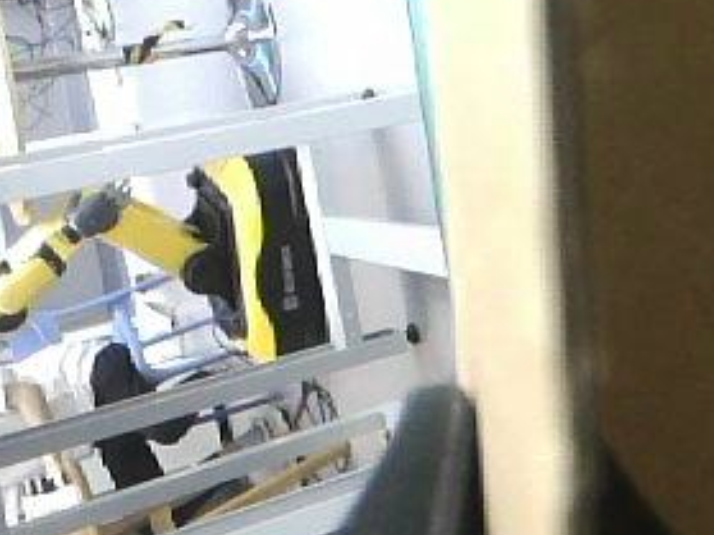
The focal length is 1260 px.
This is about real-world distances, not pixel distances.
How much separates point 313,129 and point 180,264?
5.812 ft

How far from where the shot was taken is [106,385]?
3632mm

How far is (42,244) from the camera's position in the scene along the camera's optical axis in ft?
9.733

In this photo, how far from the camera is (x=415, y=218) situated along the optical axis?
2.665 metres

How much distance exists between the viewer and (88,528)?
2.825 meters

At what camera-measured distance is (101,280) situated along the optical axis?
4.413 meters

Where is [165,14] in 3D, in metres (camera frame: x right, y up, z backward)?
(-0.610, 0.810, -4.054)

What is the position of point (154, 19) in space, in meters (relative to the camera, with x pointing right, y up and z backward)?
(-0.663, 0.820, -4.194)

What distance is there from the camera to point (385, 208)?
2.812 m

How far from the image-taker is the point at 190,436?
3365mm

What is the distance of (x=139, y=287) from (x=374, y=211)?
1360 mm

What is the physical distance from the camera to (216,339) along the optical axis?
3.644m

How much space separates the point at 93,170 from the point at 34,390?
2.149m

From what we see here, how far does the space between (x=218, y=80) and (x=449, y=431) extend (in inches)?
143.69

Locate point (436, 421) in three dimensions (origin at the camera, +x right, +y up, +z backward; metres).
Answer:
(0.007, -0.013, -0.109)

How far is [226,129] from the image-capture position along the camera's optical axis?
178.3 centimetres

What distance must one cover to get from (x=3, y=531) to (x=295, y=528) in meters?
0.393
